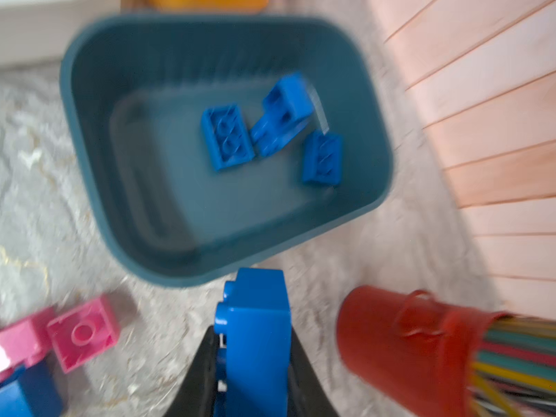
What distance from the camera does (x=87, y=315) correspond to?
14.2 centimetres

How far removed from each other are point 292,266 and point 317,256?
0.032m

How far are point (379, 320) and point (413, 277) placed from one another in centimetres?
12.9

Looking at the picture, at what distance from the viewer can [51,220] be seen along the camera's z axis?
14.9 centimetres

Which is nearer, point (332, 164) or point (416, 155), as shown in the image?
point (332, 164)

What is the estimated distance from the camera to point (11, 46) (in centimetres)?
12.4

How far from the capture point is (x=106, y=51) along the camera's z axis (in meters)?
0.134

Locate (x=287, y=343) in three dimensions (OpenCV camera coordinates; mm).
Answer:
(2, 39, 73)

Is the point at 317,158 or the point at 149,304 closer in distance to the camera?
the point at 149,304

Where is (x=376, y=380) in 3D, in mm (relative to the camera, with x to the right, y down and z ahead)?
(85, 142, 223)

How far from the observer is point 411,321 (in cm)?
20.7

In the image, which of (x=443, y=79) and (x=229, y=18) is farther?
(x=443, y=79)

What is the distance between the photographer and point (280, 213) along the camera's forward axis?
23.7cm

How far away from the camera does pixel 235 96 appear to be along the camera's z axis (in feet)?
0.741

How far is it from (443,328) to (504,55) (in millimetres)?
326

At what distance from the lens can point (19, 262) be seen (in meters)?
0.138

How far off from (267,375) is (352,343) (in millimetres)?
199
